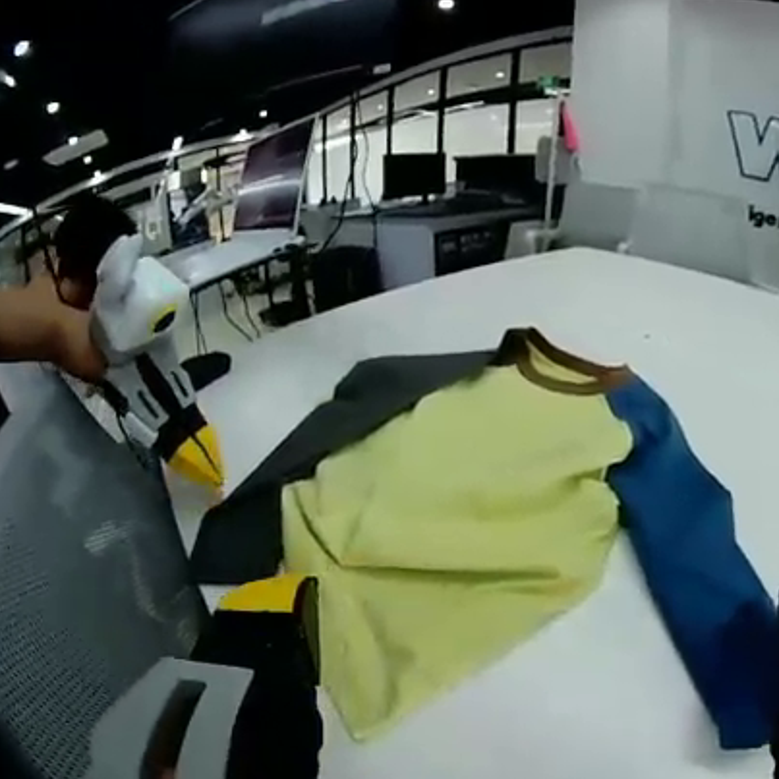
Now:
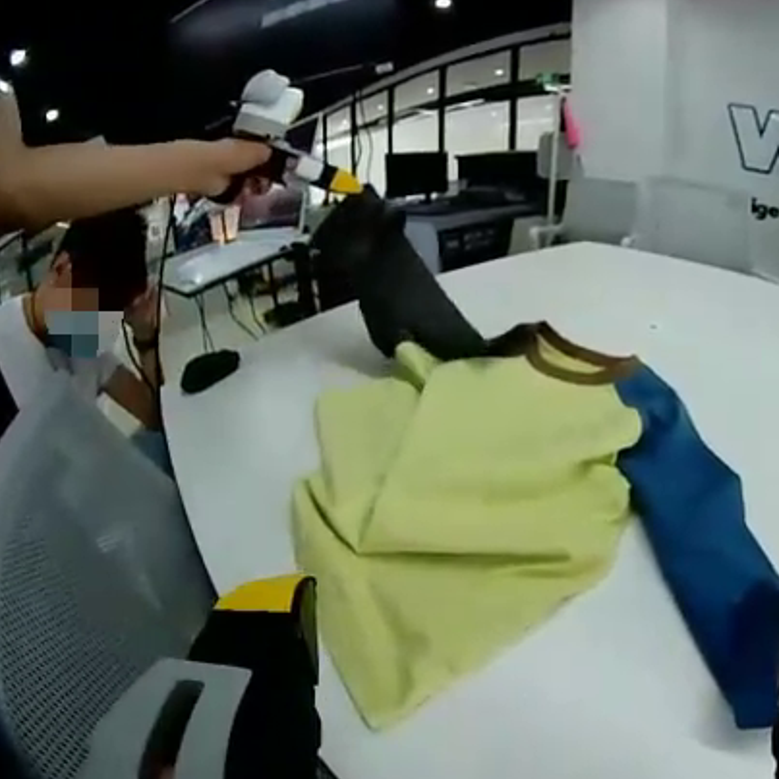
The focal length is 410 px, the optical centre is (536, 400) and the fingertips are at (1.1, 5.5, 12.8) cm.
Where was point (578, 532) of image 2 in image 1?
[566, 549]
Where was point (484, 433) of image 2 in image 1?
[473, 445]
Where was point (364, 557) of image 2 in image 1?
[349, 570]
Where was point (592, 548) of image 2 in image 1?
[580, 565]
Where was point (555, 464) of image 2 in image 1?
[544, 479]
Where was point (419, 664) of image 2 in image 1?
[405, 677]
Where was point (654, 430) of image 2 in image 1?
[645, 443]
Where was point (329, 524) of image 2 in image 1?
[315, 535]
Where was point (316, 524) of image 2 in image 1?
[302, 535]
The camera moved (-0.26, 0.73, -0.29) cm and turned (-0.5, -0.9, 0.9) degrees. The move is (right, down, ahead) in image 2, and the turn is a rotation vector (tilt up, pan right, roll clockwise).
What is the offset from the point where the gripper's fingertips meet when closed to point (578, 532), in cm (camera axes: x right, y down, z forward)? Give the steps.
In image 1: (566, 549)
Lens distortion: too large to triangulate
Estimated depth ≈ 24.9 cm
Right of the camera ≈ 2.7 cm
Down from the camera ≈ 8.4 cm
From the fingertips = (right, down, depth) - fingertips = (2.7, 8.4, 24.9) - (1.1, 5.5, 12.8) = (1.6, 2.9, 12.1) cm
Between the fingers? no
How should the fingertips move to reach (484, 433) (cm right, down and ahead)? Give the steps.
In image 1: (473, 445)
Lens distortion: small
Without the rotation = (473, 445) rotated by (0.5, 0.9, -0.9) degrees = (480, 442)
Disparity in y = 442 - 433 = 9 px, too small to triangulate
Estimated depth ≈ 33.8 cm
Right of the camera = (x - centre x) * depth / focal length = (484 - 536) * 33.8 / 410 = -4.3 cm
Down from the camera = (y - centre y) * depth / focal length = (433 - 400) * 33.8 / 410 = 2.7 cm
From the fingertips = (right, down, depth) - fingertips = (-4.3, 2.7, 33.8) - (1.1, 5.5, 12.8) = (-5.4, -2.8, 21.0) cm
Between the fingers? no
